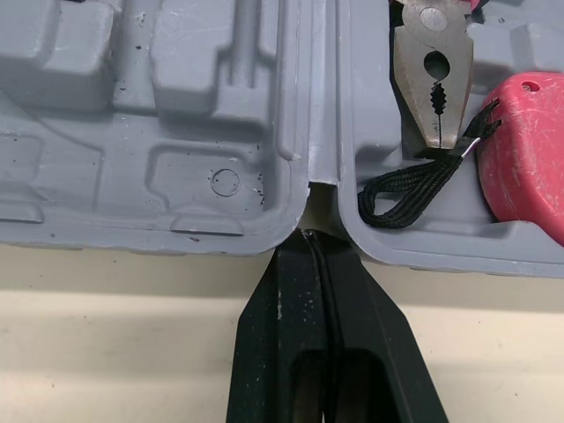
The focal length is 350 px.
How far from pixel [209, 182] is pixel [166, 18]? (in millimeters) Roughly 46 mm.
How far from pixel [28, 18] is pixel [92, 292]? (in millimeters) Roughly 69 mm.
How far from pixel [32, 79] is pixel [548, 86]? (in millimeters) Roughly 142 mm.
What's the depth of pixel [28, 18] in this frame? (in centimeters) The camera is 8.2 cm from pixel [28, 18].
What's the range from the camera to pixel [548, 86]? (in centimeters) Approximately 10.1 cm.
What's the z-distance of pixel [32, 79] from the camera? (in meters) It's 0.083 m away.
